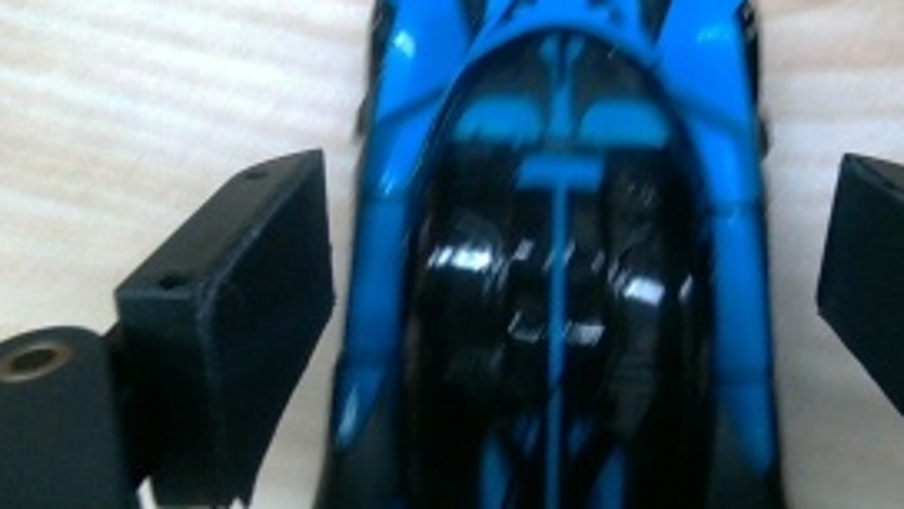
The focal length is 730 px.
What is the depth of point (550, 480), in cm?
7.2
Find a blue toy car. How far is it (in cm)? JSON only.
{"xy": [556, 427], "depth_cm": 7.3}
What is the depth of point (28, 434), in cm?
5.4
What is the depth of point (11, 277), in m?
0.136
